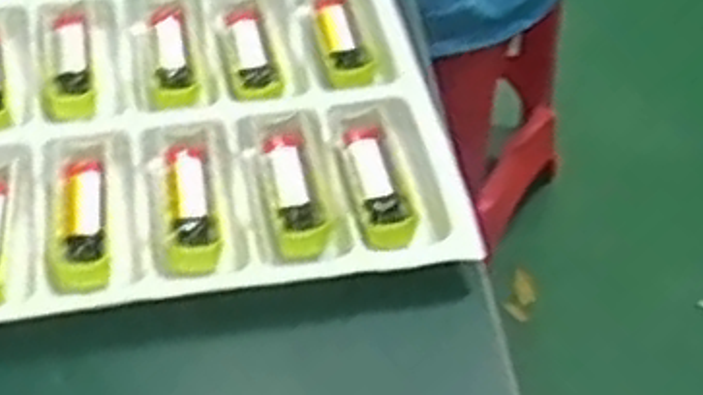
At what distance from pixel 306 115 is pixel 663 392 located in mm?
1106

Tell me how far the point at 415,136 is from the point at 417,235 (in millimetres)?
62

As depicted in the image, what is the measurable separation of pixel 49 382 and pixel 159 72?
185 mm

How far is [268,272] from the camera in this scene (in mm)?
537

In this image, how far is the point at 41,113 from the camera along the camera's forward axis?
0.59m

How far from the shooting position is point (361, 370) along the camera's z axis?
20.23 inches

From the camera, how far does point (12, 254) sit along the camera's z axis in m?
0.54

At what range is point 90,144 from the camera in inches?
22.70

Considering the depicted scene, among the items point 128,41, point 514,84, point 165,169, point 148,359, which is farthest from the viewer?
point 514,84

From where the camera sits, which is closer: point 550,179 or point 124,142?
point 124,142

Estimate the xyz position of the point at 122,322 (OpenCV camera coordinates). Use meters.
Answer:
(-0.105, 0.057, 0.526)

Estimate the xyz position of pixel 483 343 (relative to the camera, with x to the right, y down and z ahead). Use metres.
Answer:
(0.060, 0.067, 0.532)

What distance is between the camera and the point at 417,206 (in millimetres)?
567

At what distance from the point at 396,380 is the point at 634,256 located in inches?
42.22

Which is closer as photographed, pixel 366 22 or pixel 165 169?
pixel 165 169

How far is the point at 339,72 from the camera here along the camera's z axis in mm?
623

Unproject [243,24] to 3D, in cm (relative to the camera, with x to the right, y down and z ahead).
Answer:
(-6.1, -9.8, 64.4)

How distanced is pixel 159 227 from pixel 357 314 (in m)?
0.11

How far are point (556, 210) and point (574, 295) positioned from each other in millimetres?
119

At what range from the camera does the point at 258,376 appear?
1.697ft

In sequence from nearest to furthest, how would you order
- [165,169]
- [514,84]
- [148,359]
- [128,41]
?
[148,359] → [165,169] → [128,41] → [514,84]

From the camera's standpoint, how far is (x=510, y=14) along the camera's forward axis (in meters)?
1.20
